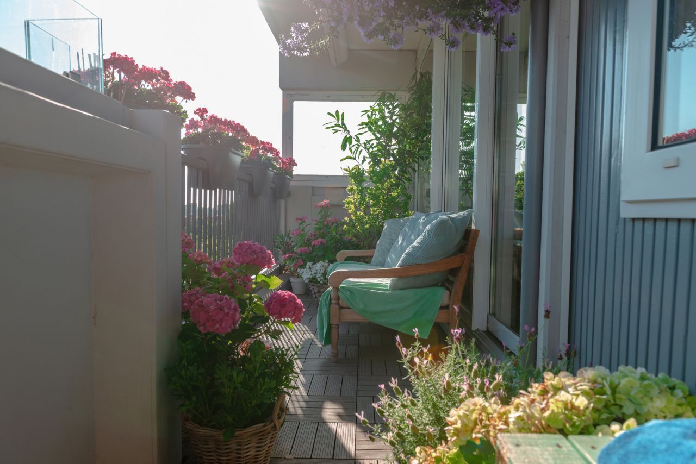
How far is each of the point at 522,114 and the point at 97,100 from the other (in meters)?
1.86

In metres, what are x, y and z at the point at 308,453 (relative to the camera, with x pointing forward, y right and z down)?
(1.79, -0.15, 0.84)

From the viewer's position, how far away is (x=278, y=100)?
20.5ft

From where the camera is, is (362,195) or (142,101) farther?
(362,195)

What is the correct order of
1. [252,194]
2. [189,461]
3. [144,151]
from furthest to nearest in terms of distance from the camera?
[252,194], [189,461], [144,151]

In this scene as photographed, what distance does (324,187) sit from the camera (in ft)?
21.1

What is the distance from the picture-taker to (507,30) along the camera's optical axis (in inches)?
104

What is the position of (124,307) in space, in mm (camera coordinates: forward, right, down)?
(1512, -716, 241)

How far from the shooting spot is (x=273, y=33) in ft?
19.0

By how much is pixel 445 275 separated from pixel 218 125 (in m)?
1.68

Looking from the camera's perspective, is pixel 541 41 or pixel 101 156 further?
pixel 541 41

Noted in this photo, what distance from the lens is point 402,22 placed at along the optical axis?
1.76 m

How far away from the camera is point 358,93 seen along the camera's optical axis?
625 centimetres

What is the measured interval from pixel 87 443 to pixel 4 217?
2.63 feet

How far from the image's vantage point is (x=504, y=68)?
2656 mm

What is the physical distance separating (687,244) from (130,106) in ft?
7.02

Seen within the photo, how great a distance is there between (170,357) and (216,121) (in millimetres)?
1721

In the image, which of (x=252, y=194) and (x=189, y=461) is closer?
(x=189, y=461)

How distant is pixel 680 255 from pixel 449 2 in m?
1.14

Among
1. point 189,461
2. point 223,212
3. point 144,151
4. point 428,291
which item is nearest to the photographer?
point 144,151

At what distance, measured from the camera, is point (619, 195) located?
1272 mm

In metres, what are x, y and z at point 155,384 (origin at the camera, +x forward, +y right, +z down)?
(1.52, -0.62, 0.49)

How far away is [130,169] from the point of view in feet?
4.53
